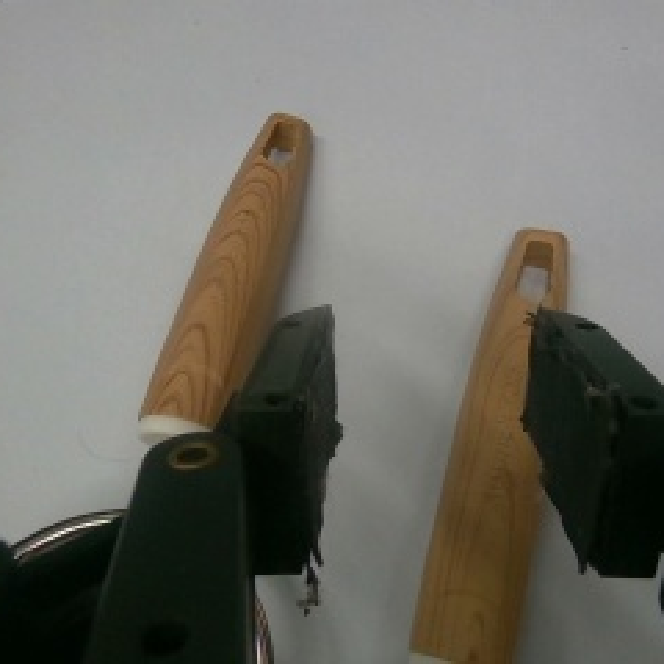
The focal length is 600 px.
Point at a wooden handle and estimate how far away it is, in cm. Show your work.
Position in the image: (219, 325)
Opposite edges: (197, 258), (277, 290)
Size in pixels = sqrt((277 - 197)^2 + (290 - 258)^2) = 86 px
True size: about 2.4 cm
Distance = focal length * true size / size in pixels = 600 * 2.4 / 86 = 16.7 cm
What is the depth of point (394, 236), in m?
0.194
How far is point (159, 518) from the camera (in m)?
0.061
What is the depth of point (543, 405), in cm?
9.6
